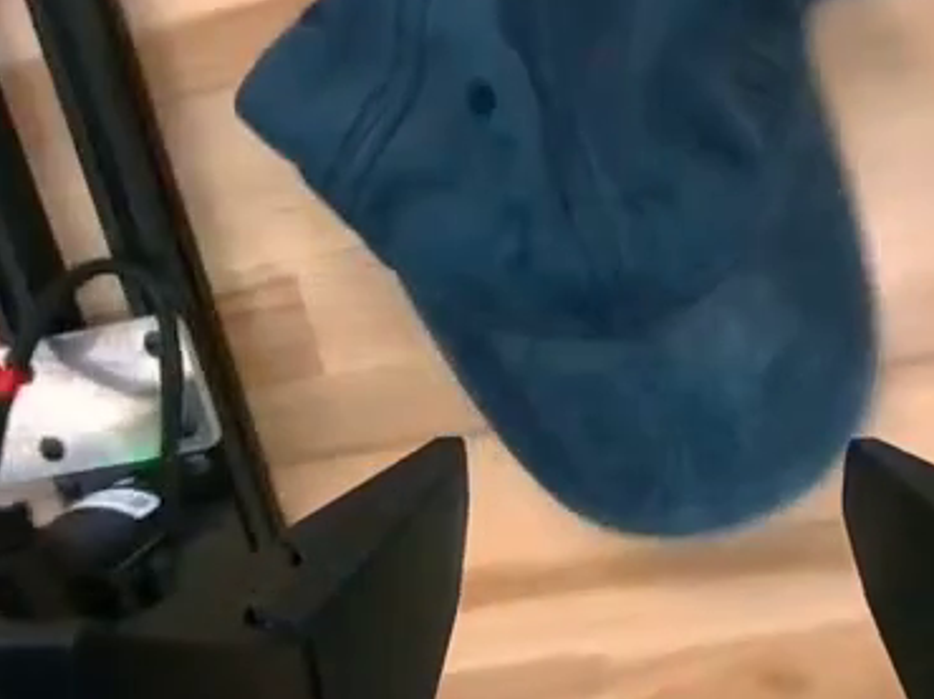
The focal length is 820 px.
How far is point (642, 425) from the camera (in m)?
0.26
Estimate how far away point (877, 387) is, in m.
0.29
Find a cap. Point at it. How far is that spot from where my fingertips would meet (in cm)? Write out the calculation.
Where the fingertips would meet: pixel (661, 471), depth ~ 11.0 cm
Cap: pixel (604, 246), depth ~ 23.0 cm
Ahead = object depth - fingertip depth = 23.0 - 11.0 = 12.0 cm
Right of the fingertips ~ -0.5 cm
Down from the fingertips ~ -4.2 cm
Distance = sqrt(ahead**2 + right**2 + down**2) = sqrt(12.0**2 + (-0.5)**2 + (-4.2)**2) = 12.7 cm
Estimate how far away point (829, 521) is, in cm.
30.3
